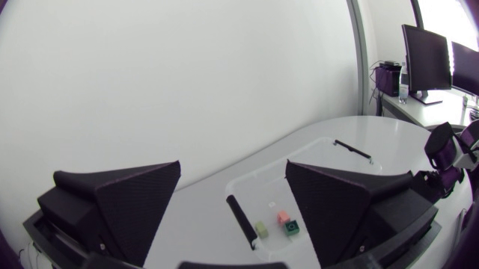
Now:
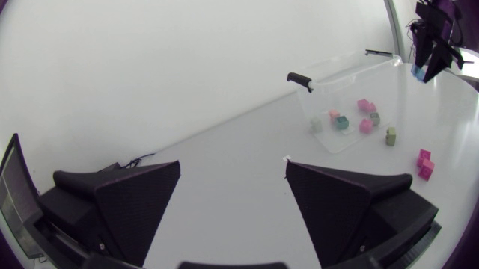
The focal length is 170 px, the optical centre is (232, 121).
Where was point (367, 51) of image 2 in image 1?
[335, 142]
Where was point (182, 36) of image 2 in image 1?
[106, 97]
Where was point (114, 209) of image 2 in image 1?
on the gripper
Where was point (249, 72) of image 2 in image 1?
[185, 144]
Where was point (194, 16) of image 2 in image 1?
[121, 69]
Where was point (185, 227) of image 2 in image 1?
out of view
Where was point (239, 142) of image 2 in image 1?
[175, 236]
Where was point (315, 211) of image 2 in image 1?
on the gripper
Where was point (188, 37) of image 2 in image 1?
[112, 99]
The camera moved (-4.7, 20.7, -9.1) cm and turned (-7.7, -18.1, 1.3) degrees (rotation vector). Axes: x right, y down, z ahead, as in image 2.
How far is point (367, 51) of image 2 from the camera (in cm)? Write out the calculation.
In image 1: (335, 142)
Lens distortion: too large to triangulate
Estimated depth ≈ 34.5 cm
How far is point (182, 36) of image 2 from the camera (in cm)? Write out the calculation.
In image 1: (106, 97)
Lens distortion: too large to triangulate
Estimated depth ≈ 58.6 cm
